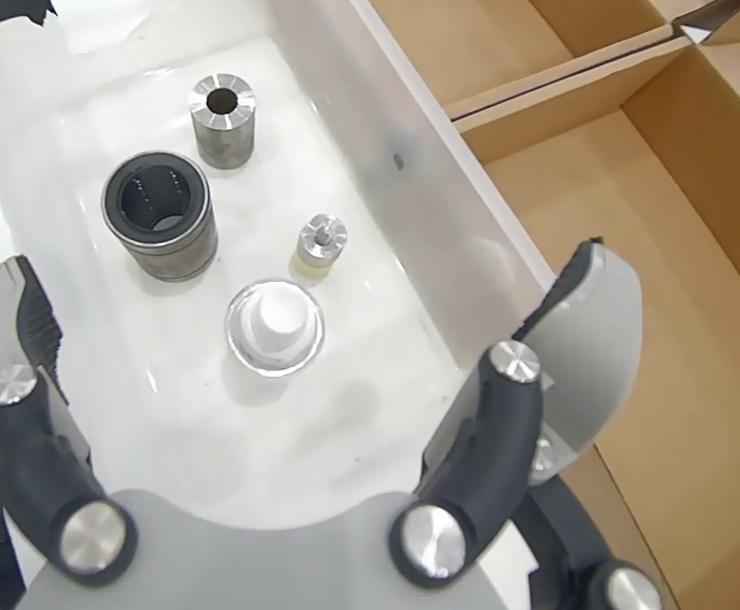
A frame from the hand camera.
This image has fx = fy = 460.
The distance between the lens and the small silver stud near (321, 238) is 23.3 centimetres.
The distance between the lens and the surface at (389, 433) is 27.3 centimetres.
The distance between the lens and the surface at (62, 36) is 21.0 centimetres.
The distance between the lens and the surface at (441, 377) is 28.6 centimetres.
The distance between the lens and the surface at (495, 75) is 33.0 centimetres.
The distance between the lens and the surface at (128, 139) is 26.2 centimetres.
